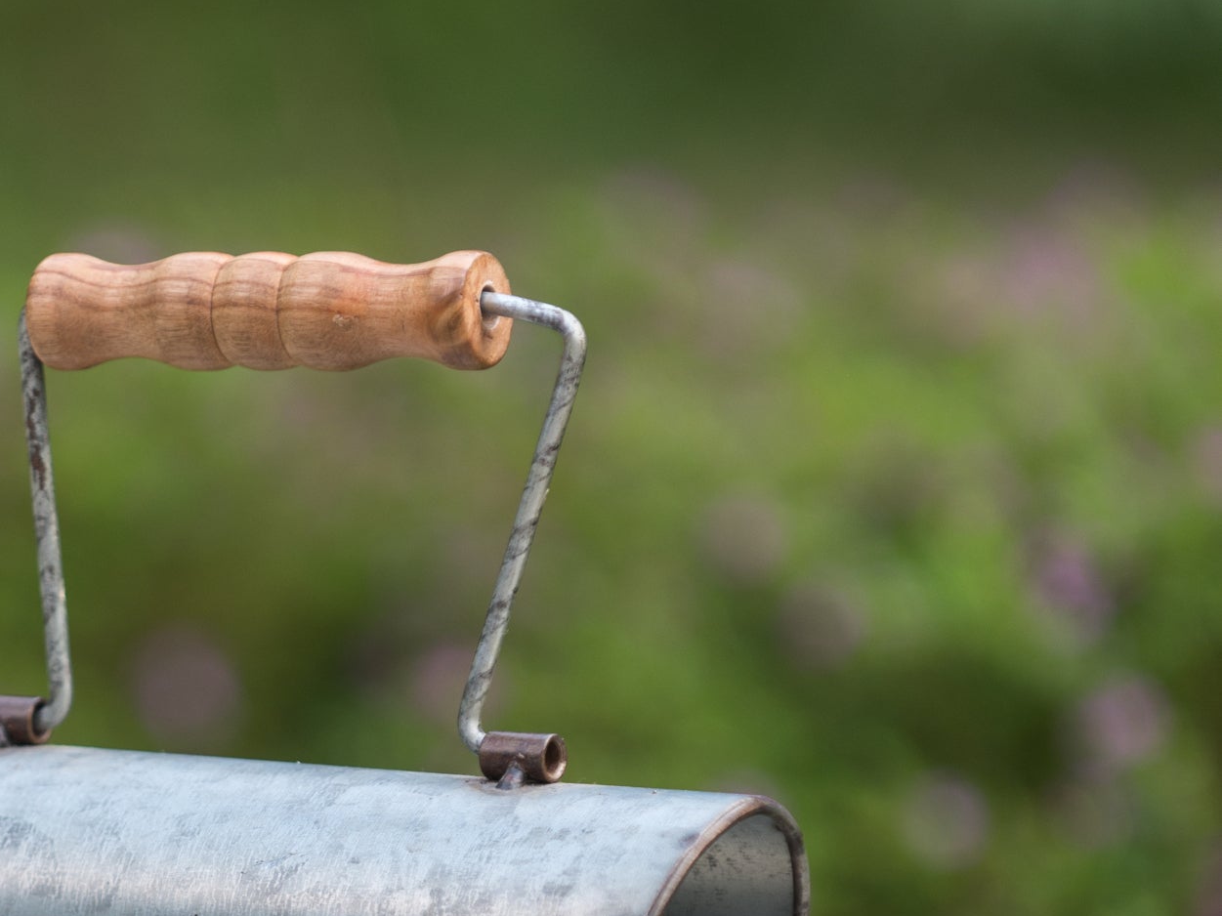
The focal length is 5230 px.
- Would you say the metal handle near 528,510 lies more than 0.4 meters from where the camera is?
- Yes.
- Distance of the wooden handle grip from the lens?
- 1.007 meters.
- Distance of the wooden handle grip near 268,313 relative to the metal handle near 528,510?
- 0.072 meters.
